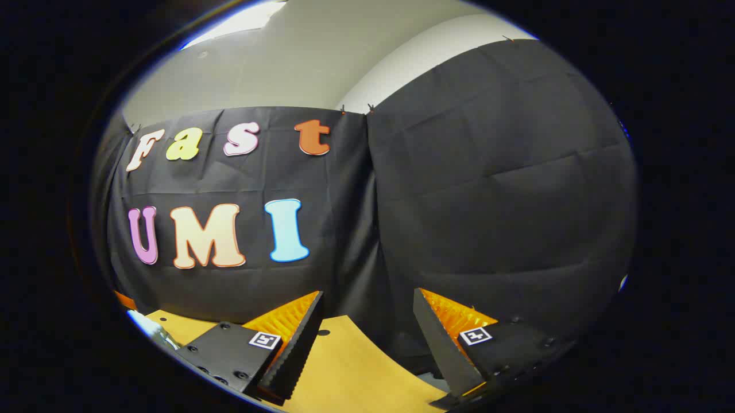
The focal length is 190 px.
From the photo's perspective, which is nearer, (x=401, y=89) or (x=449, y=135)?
(x=449, y=135)

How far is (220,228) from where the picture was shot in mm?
640

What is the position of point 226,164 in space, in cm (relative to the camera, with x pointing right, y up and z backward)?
(-75.2, 28.9, -75.9)

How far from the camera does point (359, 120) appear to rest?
4.207 feet

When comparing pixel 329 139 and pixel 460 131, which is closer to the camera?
pixel 460 131

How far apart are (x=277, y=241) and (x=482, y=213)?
2.707 feet

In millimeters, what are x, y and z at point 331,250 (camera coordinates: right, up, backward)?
(-168, -209, -861)

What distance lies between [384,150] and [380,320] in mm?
1114

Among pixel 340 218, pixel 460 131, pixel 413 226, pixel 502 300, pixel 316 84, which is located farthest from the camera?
pixel 316 84

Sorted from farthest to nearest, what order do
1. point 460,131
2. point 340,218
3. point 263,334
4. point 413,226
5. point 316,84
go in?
point 316,84
point 340,218
point 413,226
point 460,131
point 263,334

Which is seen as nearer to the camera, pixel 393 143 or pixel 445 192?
pixel 445 192

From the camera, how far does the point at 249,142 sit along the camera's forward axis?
0.863 meters

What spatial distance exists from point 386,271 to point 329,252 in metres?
0.321

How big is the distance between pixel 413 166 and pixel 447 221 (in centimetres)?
35.0

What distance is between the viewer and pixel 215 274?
0.552 metres

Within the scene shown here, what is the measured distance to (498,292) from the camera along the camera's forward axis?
43.9 centimetres

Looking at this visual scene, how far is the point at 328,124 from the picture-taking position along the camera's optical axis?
1159mm

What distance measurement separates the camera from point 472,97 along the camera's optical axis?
1.750ft

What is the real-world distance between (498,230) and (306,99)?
310.0 cm

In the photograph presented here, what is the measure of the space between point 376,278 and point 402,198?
483mm

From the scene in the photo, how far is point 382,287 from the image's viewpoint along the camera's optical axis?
905 millimetres

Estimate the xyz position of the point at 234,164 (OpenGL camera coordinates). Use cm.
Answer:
(-70.6, 28.8, -78.1)

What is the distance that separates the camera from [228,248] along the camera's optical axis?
24.72 inches
